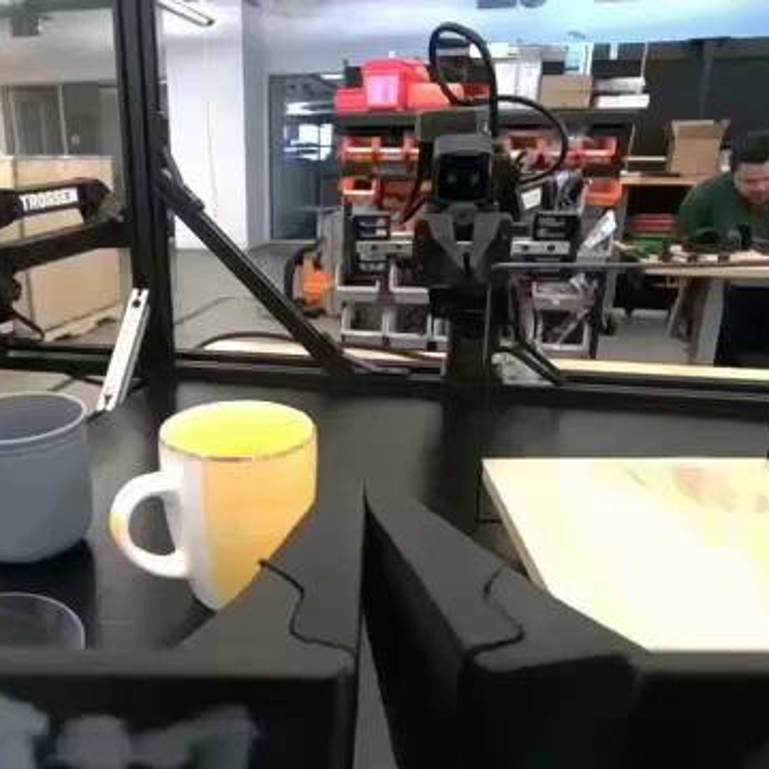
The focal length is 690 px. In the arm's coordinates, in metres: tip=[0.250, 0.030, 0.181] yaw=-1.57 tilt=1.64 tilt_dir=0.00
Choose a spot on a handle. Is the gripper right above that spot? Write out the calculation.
Handle: pixel (154, 483)
Where the gripper would land: below the picture
Error right in the picture ~ -0.081 m
Error up in the picture ~ 0.232 m
Picture right, in the arm's axes = (cos(yaw), sin(yaw)) = (cos(-1.57), sin(-1.57)) = (0.001, -1.000)
Picture up, in the arm's axes = (-sin(yaw), cos(yaw)) = (1.000, 0.001)
Move = error right * picture right + error up * picture up = -0.081 * (0.001, -1.000) + 0.232 * (1.000, 0.001) = (0.232, 0.081) m
Target = tip + move = (0.250, 0.030) + (0.232, 0.081) = (0.482, 0.111) m
Length of the move = sqrt(0.232**2 + 0.081**2) = 0.246 m
Lined up (within 0.02 m)? 0.246 >= 0.02, so no
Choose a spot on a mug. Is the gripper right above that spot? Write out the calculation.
Mug: pixel (231, 483)
Where the gripper would land: below the picture
Error right in the picture ~ -0.040 m
Error up in the picture ~ 0.217 m
Picture right, in the arm's axes = (cos(yaw), sin(yaw)) = (cos(-1.57), sin(-1.57)) = (0.001, -1.000)
Picture up, in the arm's axes = (-sin(yaw), cos(yaw)) = (1.000, 0.001)
Move = error right * picture right + error up * picture up = -0.040 * (0.001, -1.000) + 0.217 * (1.000, 0.001) = (0.217, 0.040) m
Target = tip + move = (0.250, 0.030) + (0.217, 0.040) = (0.467, 0.070) m
Length of the move = sqrt(0.217**2 + 0.040**2) = 0.221 m
Lined up (within 0.02 m)? 0.221 >= 0.02, so no
